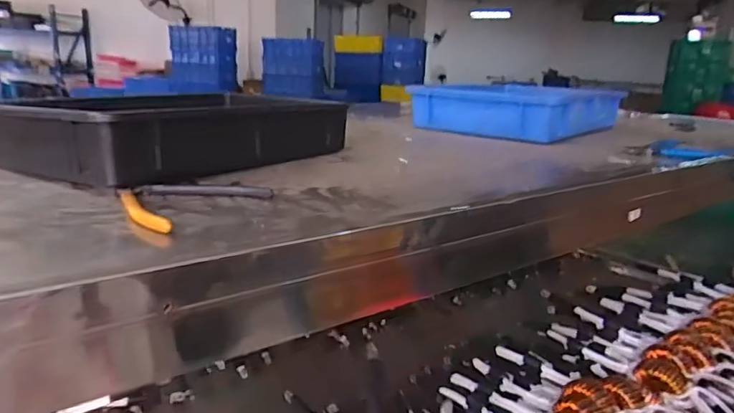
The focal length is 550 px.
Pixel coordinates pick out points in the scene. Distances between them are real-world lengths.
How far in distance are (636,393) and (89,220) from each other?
2.394 feet

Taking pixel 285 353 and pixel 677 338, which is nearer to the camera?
pixel 677 338

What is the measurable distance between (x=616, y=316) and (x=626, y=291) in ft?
0.447

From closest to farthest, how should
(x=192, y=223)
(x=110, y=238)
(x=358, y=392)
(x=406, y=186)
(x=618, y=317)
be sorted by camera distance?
(x=110, y=238) < (x=192, y=223) < (x=406, y=186) < (x=358, y=392) < (x=618, y=317)

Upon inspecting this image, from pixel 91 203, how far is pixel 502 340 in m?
0.771

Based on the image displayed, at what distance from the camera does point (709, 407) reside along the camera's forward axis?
77.2cm

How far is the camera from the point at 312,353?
1.012 metres

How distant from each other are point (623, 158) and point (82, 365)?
0.765 metres

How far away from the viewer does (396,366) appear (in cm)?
99.2

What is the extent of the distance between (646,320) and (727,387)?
0.211m

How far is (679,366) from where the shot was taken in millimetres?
834

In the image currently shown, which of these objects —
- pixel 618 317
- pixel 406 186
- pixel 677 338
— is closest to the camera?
pixel 406 186

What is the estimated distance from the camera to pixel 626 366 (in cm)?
86.1

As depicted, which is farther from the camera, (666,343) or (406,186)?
(666,343)

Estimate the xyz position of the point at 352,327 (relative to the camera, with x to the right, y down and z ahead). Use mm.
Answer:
(-28, 226, 1033)

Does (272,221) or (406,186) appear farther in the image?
(406,186)

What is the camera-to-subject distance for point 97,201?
0.450 m

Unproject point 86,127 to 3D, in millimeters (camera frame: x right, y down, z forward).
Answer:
(-229, -64, 450)

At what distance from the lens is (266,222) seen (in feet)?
1.371

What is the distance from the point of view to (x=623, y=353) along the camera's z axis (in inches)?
35.32

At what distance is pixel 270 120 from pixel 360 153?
15.7 cm

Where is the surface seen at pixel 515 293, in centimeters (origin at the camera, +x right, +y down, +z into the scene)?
(34.5, 20.3, 128.4)

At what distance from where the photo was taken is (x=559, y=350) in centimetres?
93.5
